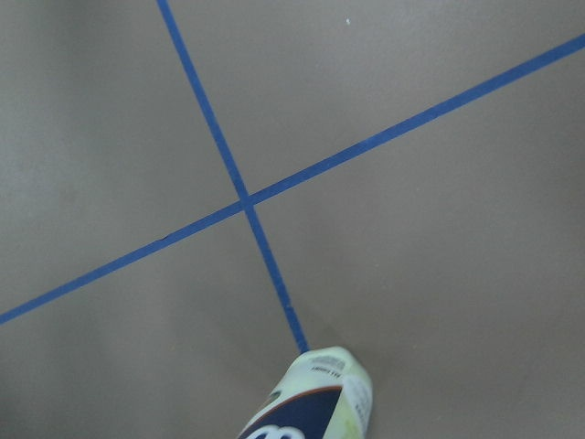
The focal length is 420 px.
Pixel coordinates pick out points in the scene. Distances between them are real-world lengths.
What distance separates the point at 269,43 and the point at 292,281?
222 millimetres

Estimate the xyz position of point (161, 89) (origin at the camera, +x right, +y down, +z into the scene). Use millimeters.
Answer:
(-132, -129, 423)

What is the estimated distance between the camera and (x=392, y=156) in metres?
0.365

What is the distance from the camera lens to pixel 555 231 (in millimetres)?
333

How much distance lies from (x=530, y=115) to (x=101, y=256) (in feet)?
1.387

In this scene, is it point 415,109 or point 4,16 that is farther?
point 4,16

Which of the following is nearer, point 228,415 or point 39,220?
point 228,415

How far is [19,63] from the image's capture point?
46.8 cm

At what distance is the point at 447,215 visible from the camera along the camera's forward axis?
35.4 cm

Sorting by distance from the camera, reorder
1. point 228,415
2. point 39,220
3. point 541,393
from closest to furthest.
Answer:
point 541,393
point 228,415
point 39,220

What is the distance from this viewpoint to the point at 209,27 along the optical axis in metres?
0.409

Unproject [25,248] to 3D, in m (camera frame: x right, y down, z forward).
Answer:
(-0.298, 0.034, 0.468)

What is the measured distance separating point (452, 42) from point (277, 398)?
0.312 metres

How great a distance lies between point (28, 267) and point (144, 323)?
15.6cm

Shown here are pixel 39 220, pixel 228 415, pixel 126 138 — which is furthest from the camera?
pixel 39 220

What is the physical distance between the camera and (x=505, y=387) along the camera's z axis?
34.2 centimetres

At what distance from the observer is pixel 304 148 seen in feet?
1.264

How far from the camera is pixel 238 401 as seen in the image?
1.320ft

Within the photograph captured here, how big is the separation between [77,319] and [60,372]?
6.3 centimetres

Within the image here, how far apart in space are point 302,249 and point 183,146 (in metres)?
0.156

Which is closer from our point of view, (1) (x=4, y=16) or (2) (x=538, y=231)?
(2) (x=538, y=231)

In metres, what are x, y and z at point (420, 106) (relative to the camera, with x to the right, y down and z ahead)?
(0.108, -0.095, 0.359)

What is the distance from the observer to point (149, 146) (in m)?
0.426
